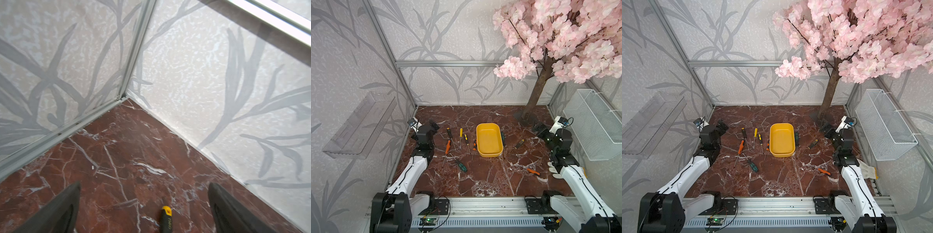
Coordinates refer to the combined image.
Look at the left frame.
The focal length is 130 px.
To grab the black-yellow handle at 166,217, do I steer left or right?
Right
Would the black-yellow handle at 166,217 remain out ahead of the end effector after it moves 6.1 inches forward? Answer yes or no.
No
